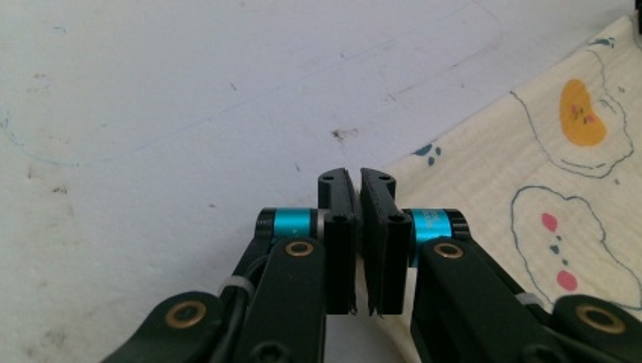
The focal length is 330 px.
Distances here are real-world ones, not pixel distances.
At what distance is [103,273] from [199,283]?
0.03 metres

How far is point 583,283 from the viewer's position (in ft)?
0.40

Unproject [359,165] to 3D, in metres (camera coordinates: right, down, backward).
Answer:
(0.017, -0.007, -0.150)

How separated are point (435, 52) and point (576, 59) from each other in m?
0.09

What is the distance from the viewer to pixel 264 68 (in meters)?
0.17

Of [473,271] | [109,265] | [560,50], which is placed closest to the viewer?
[473,271]

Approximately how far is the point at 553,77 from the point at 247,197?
0.626 ft

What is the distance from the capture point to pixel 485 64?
0.20 metres

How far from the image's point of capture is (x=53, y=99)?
0.480 ft

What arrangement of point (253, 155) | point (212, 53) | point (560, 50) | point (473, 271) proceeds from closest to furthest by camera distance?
point (473, 271) → point (253, 155) → point (212, 53) → point (560, 50)

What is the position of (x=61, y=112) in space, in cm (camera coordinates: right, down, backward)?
(-11.4, -3.0, -14.3)

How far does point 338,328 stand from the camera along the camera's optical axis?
11.3 cm

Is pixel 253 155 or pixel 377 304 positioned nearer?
pixel 377 304

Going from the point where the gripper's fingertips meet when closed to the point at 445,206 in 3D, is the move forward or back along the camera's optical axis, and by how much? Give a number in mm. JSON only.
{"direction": "forward", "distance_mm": 25}

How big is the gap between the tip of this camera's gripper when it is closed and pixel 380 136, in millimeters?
59

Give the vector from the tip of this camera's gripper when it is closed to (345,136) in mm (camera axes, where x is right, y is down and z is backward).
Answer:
(2, -29, -44)

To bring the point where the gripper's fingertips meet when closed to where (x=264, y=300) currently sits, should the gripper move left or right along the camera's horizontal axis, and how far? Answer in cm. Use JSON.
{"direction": "left", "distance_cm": 1.9}

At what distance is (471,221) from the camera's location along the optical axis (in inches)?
5.30

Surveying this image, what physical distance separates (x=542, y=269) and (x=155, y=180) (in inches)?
6.10

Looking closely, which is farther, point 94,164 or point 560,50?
point 560,50

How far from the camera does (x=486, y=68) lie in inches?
7.91

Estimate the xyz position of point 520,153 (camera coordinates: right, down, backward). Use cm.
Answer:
(10.2, -1.4, -16.7)

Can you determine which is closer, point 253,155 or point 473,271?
point 473,271

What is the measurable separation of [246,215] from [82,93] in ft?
0.33

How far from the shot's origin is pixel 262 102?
0.532 ft

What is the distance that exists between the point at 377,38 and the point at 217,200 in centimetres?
14.1

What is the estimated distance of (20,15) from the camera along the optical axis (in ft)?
0.56
